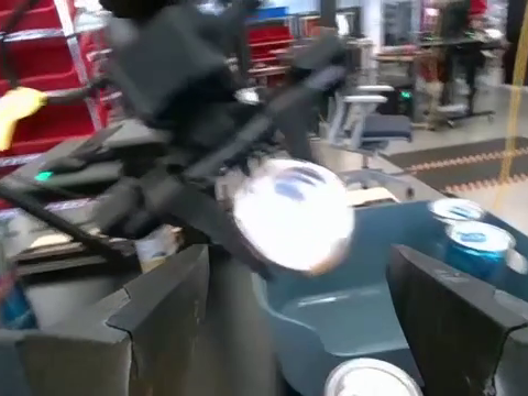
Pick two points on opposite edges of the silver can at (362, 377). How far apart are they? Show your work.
True span ≈ 4.9 cm
Edge pixels: (329, 377), (409, 377)
Apparent span = 409 - 329 = 80 px
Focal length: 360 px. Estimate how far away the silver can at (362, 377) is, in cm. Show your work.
Distance from the camera = focal length · true span / apparent span = 360 · 4.9 / 80 = 22.1 cm
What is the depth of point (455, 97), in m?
4.426
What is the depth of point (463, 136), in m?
3.871
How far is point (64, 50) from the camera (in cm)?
199.7
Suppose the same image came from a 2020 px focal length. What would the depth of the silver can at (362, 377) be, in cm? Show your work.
Distance from the camera = focal length · true span / apparent span = 2020 · 4.9 / 80 = 123.7 cm
